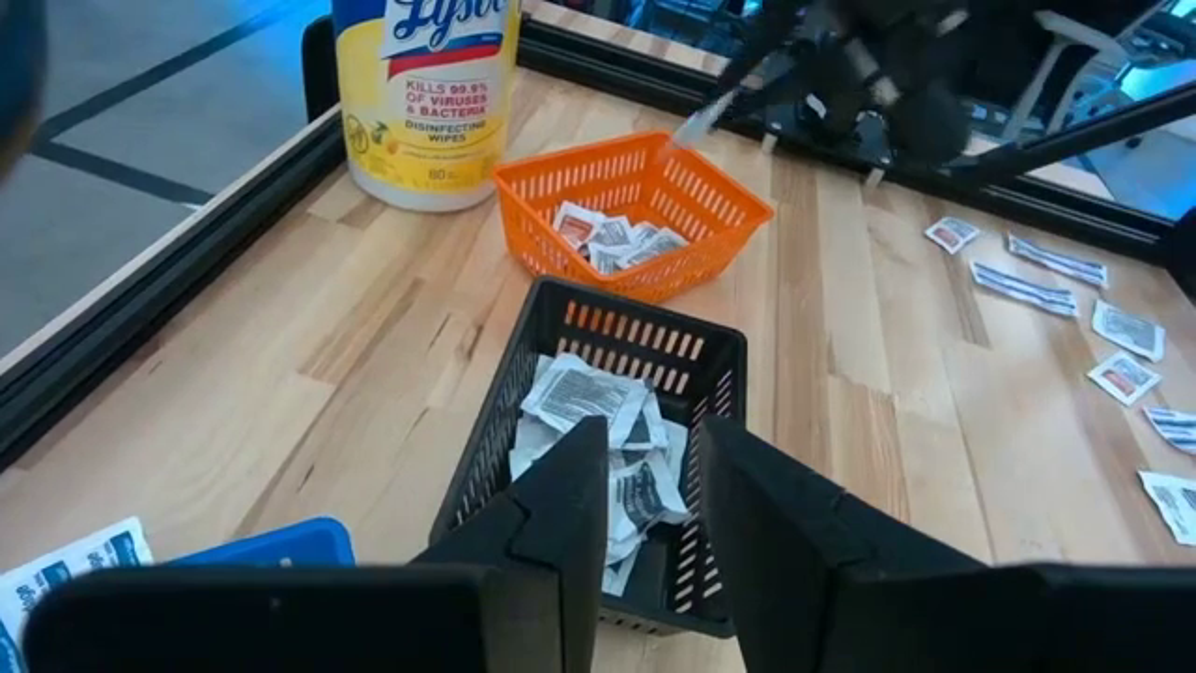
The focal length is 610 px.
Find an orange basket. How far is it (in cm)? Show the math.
Location: (669, 189)
Opposite edges: (510, 248), (752, 194)
Size in pixels = √((752 − 510)² + (248 − 194)²) = 248 px
Actual size ≈ 16.7 cm
Depth = focal length × actual size ÷ size in pixels = 610 × 16.7 ÷ 248 = 41.1 cm
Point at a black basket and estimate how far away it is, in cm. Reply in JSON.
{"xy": [638, 339], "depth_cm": 32.5}
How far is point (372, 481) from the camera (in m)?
0.28
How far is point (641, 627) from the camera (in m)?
0.24
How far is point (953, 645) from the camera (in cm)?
4.2
